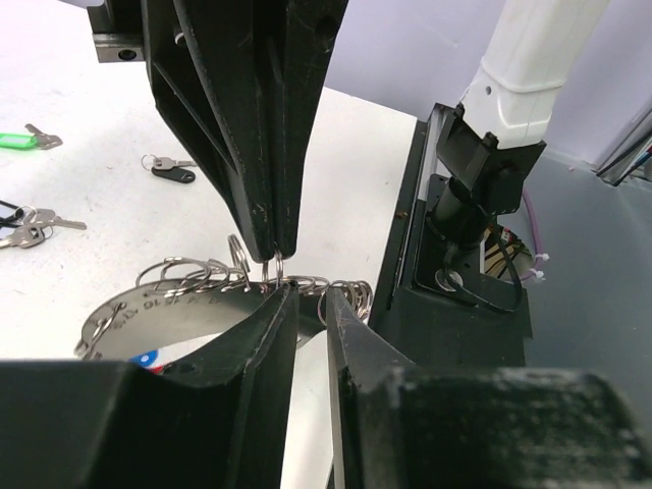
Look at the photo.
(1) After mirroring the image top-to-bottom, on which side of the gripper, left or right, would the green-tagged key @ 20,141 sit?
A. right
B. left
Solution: B. left
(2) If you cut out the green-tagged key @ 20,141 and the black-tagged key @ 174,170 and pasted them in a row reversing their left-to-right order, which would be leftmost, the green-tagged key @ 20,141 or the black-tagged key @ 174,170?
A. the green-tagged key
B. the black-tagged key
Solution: B. the black-tagged key
